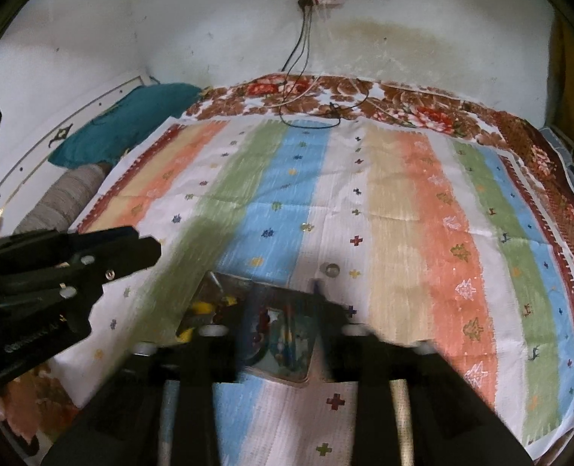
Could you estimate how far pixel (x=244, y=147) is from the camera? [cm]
About 57.0 centimeters
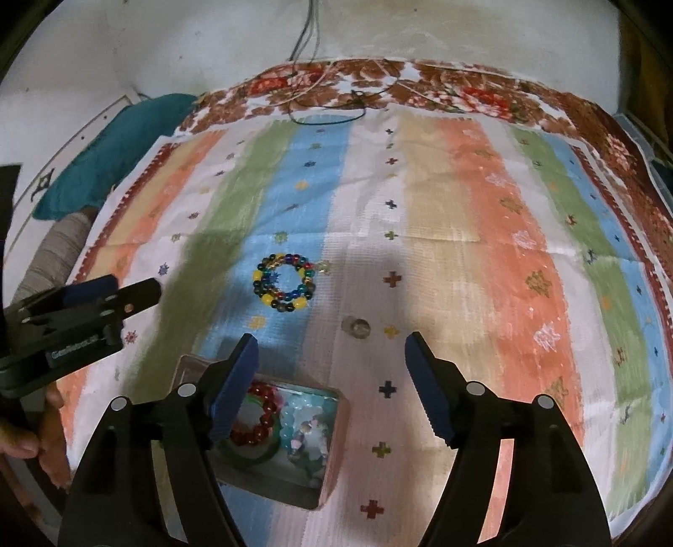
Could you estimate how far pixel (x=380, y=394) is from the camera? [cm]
About 21.1 centimeters
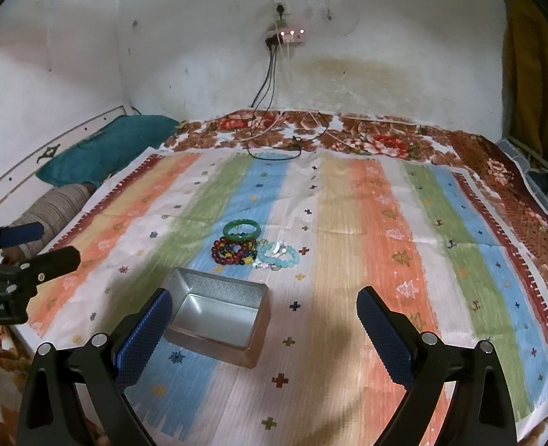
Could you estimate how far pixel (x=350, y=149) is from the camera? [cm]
About 78.6 centimeters
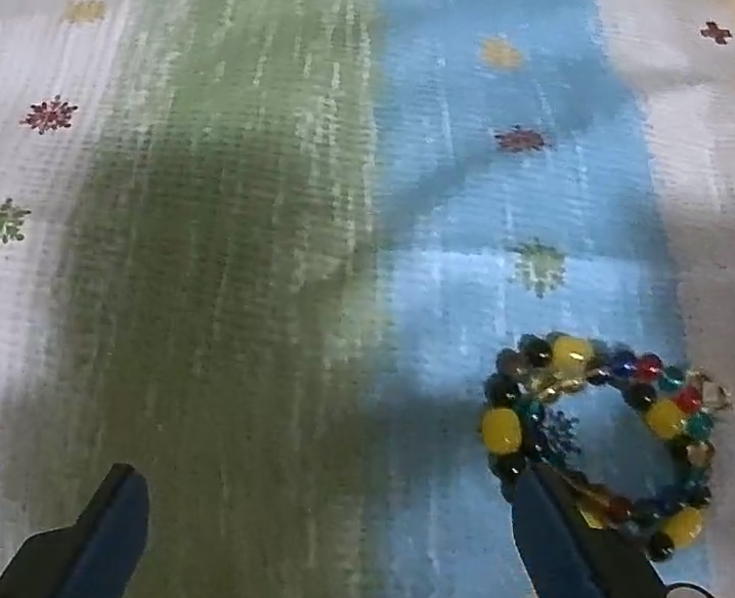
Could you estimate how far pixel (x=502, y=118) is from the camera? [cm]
About 24.6 centimeters
